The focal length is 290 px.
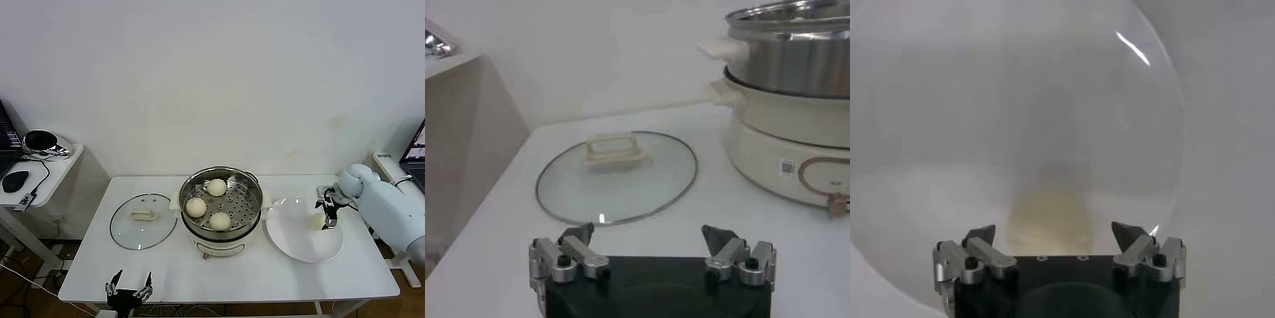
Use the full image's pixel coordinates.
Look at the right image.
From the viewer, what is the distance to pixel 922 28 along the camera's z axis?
8.74 inches

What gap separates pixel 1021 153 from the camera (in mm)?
258

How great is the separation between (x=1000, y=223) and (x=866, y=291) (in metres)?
0.128

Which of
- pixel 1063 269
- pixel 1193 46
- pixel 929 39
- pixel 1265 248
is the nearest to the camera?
pixel 1063 269

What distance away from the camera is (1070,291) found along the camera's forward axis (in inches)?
5.26

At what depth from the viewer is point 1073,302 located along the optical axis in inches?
4.90

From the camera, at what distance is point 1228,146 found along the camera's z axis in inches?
12.48

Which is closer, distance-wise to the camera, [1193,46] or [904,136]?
[904,136]

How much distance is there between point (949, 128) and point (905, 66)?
60 mm

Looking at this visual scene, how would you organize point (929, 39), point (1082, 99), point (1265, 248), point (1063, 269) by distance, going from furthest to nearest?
point (1265, 248)
point (1082, 99)
point (929, 39)
point (1063, 269)

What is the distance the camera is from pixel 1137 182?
0.928 ft

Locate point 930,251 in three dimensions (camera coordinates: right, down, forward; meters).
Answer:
(-0.115, 0.080, 0.238)

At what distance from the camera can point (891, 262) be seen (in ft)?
0.727

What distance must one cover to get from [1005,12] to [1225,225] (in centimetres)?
31.2

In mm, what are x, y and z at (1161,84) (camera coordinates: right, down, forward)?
(92, -70, 275)

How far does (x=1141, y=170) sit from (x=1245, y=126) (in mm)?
135

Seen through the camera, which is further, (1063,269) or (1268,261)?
(1268,261)

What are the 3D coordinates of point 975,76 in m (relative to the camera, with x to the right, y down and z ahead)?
(-0.075, -0.071, 0.242)

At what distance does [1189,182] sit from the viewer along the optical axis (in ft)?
1.007

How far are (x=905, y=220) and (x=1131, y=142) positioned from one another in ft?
0.708

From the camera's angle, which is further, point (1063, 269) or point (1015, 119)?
point (1015, 119)

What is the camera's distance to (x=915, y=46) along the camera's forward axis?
0.223 meters

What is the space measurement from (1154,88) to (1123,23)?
66mm
